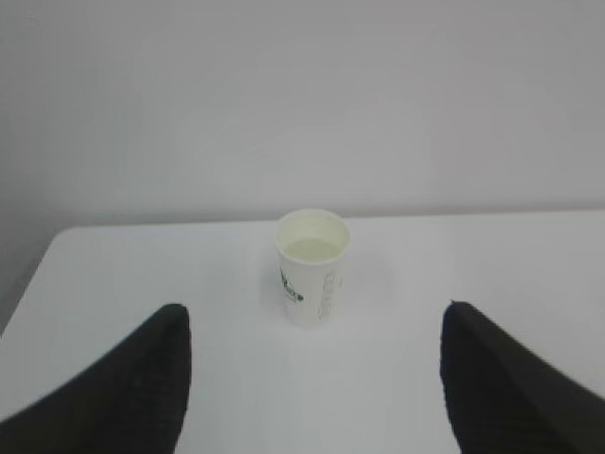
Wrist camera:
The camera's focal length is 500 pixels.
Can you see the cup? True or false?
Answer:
True
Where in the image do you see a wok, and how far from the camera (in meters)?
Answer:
Not found
